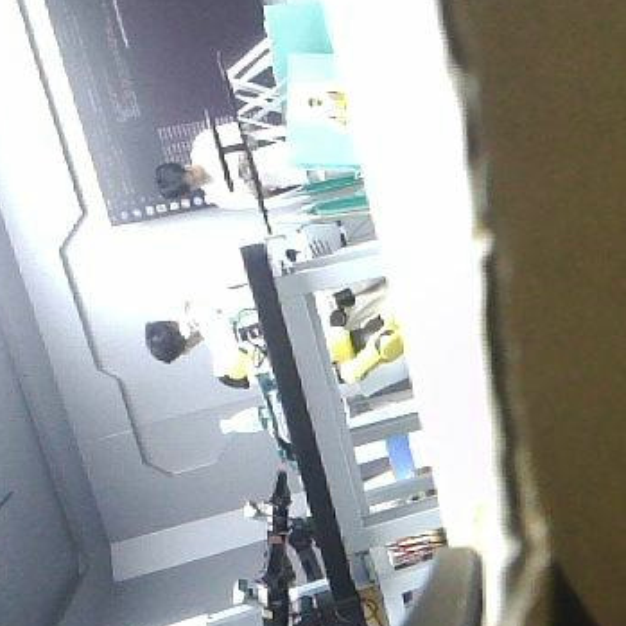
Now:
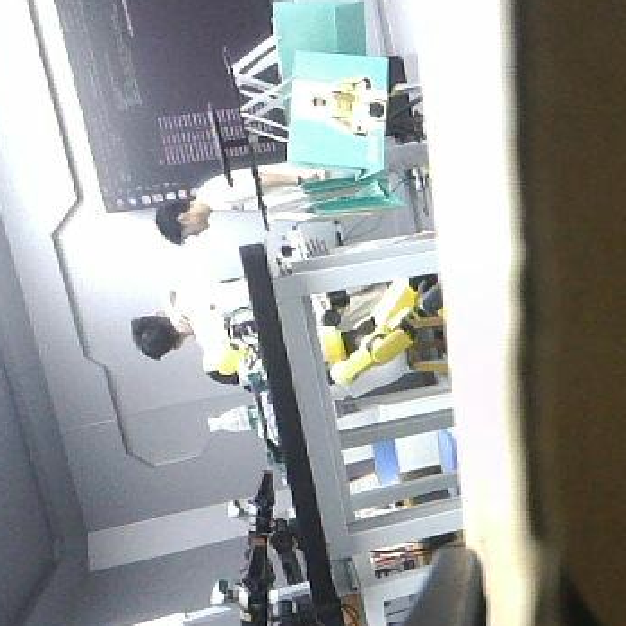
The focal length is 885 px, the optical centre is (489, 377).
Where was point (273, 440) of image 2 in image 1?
[284, 438]
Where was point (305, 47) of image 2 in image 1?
[299, 49]
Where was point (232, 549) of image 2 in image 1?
[252, 553]
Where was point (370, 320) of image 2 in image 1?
[377, 318]
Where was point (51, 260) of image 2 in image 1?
[59, 276]
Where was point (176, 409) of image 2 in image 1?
[191, 417]
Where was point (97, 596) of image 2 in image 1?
[122, 604]
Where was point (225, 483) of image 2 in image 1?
[241, 487]
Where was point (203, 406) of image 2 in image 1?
[216, 411]
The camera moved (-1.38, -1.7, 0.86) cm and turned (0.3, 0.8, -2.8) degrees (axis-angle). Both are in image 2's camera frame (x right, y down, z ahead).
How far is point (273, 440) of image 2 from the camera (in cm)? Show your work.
In image 1: (284, 438)
Lens distortion: small
Corrected for the turn = (284, 438) rotated by (-0.3, -0.8, 2.8) degrees = (268, 432)
Disparity in y = 432 - 440 = -8 px, too small to triangulate
Depth ≈ 215.0 cm
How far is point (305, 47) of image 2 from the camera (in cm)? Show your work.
In image 1: (299, 49)
Lens distortion: small
Corrected for the turn = (299, 49) rotated by (-0.3, -0.8, 2.8) degrees = (303, 44)
Disparity in y = 44 - 47 = -3 px, too small to triangulate
Depth ≈ 324.8 cm
